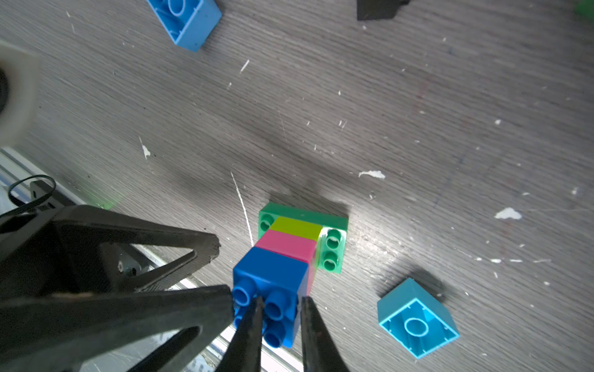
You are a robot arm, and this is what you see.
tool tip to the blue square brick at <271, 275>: 0.6 inches
